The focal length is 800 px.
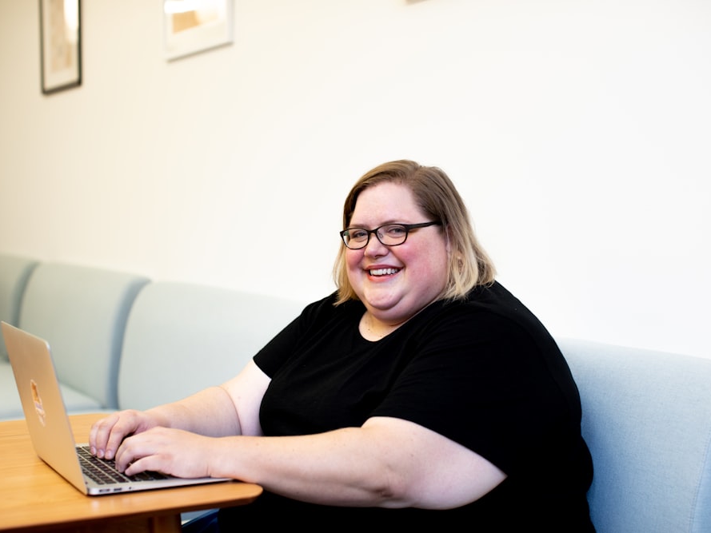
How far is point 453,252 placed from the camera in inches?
57.5

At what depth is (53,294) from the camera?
3.19 m

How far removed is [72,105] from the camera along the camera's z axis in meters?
3.57

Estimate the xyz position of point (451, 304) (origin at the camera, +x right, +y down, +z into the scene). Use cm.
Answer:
(16, 6, 138)

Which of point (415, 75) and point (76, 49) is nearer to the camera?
point (415, 75)

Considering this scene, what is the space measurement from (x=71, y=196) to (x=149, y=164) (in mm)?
785

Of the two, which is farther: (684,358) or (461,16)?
(461,16)

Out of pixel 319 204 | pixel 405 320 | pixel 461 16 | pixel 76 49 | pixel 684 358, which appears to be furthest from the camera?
pixel 76 49

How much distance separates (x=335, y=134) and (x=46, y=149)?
2.17m

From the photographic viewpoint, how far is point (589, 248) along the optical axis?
1568mm

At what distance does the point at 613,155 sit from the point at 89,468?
1.08 meters

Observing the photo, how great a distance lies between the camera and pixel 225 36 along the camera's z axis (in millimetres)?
2546

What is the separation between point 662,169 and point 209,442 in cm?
92

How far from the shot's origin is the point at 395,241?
4.79ft

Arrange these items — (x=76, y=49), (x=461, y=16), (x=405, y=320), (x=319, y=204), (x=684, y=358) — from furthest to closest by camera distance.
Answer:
(x=76, y=49) → (x=319, y=204) → (x=461, y=16) → (x=405, y=320) → (x=684, y=358)

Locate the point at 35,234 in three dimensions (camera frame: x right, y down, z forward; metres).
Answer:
(-1.58, -0.16, 3.96)

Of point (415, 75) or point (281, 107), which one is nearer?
point (415, 75)

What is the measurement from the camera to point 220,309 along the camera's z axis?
7.36ft

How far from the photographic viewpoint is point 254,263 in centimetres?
250

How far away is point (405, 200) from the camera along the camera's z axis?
1465 millimetres

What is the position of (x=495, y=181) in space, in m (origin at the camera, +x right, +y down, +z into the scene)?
(0.30, -0.18, 1.75)

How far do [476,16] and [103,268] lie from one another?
6.66 feet

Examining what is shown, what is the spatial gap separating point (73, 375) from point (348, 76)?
1586 mm
